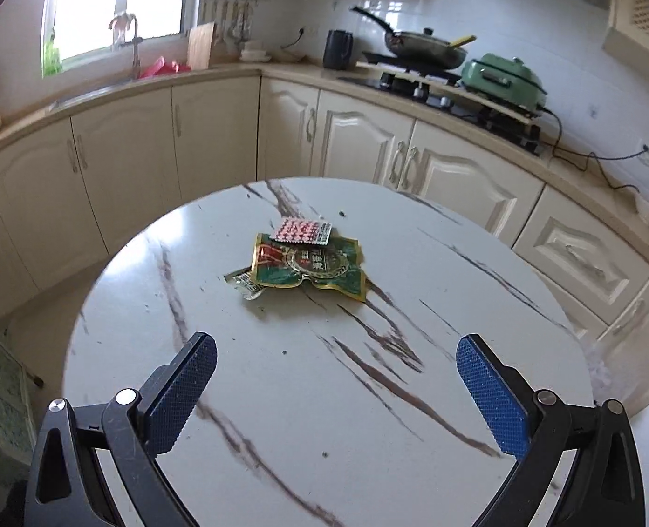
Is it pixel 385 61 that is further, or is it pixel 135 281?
pixel 385 61

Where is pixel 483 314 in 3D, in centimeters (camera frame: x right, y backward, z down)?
(17.0, -27.2, 5.6)

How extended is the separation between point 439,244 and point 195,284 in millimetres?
293

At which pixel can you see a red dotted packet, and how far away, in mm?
(301,232), 317 mm

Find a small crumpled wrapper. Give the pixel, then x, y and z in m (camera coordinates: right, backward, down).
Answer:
[243,283], at (-0.073, -0.253, 0.019)

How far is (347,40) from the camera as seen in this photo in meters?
1.151

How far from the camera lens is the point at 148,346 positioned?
0.659 feet

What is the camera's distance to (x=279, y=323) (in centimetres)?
24.0

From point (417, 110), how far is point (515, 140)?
0.305m

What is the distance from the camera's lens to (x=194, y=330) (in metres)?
0.221

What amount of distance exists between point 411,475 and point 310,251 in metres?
0.230

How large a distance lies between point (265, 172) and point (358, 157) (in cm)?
61.7

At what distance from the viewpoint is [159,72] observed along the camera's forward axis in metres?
0.897

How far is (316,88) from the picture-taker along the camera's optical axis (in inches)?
35.73

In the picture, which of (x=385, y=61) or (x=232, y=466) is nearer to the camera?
(x=232, y=466)

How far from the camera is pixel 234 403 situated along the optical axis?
183 mm

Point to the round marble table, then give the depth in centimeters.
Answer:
(291, 419), 18.0 centimeters

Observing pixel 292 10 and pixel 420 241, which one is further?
pixel 292 10

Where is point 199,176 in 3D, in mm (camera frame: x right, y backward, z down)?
(-581, -1194, -397)

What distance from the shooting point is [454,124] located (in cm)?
63.5
